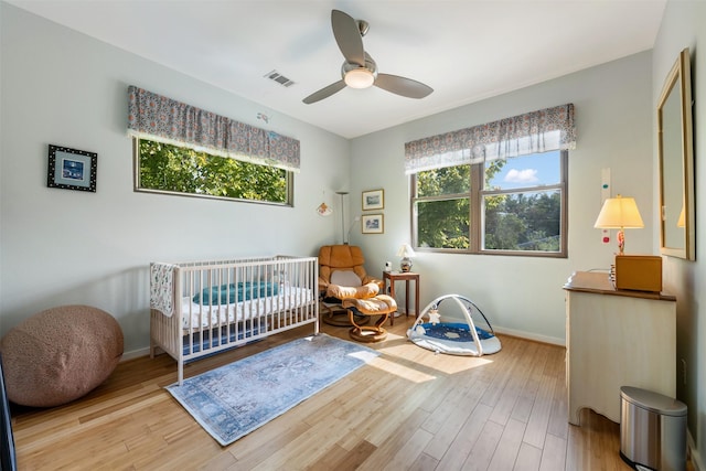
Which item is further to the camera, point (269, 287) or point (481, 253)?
point (481, 253)

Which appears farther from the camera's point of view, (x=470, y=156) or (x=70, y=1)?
(x=470, y=156)

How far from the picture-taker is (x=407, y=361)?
2463mm

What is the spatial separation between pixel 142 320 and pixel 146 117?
1.82 m

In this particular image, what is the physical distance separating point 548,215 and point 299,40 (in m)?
2.89

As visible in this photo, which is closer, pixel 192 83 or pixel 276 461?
pixel 276 461

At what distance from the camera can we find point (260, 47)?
2.36 meters

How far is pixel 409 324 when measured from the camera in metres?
3.44

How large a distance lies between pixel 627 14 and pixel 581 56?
19.5 inches

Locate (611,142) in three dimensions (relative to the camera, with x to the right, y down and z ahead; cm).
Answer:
(233, -83, 252)

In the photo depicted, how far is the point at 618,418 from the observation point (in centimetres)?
149

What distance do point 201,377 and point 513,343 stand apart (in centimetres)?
289

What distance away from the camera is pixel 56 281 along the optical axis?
7.00 feet

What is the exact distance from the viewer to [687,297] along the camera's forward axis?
1449 mm

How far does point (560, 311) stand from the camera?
2766 mm

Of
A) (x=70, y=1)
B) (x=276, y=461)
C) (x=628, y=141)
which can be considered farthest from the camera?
(x=628, y=141)

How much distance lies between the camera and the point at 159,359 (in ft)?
8.20

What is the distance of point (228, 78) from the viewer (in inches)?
112

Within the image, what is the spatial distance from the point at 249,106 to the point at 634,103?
3.76 meters

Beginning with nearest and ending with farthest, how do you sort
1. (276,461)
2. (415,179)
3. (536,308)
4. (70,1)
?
(276,461) → (70,1) → (536,308) → (415,179)

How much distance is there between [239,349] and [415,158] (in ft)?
10.0

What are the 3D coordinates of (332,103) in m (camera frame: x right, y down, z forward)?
(-0.25, -1.59, 3.37)

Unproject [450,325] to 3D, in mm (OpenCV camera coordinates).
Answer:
(1118, 1036, 3203)
